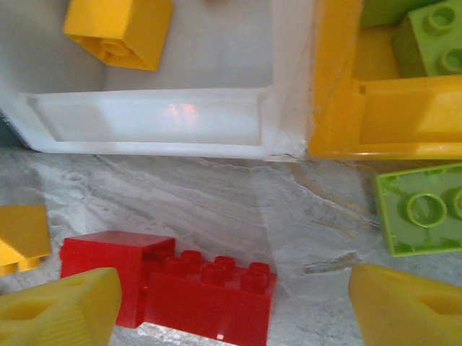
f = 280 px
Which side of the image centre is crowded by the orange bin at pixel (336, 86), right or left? right
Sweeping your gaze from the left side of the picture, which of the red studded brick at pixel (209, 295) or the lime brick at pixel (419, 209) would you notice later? the lime brick
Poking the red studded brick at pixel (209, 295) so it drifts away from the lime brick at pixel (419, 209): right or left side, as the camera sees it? right
